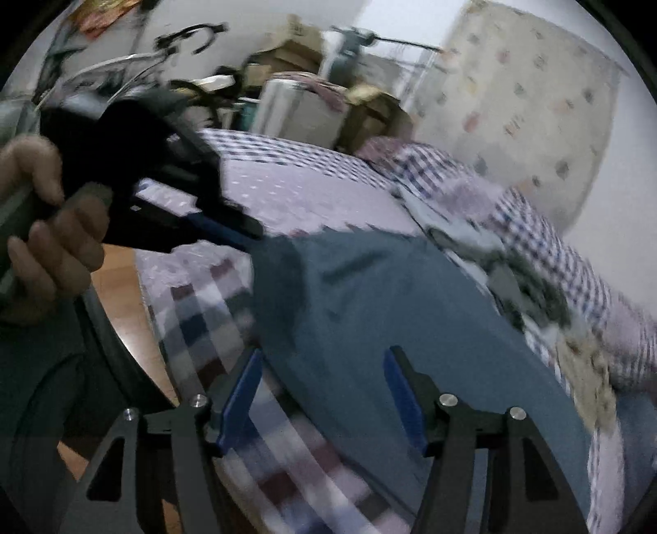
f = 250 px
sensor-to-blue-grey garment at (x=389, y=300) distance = 9 in.
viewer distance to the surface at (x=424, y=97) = 47 in.
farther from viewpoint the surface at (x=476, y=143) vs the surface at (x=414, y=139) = The surface at (x=414, y=139).
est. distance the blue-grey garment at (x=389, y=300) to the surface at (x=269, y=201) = 8 in.
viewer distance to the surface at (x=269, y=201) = 12 in.
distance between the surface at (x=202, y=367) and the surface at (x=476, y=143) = 62 in.
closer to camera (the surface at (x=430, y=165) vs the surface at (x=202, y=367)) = The surface at (x=202, y=367).
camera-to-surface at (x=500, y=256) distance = 19 in.
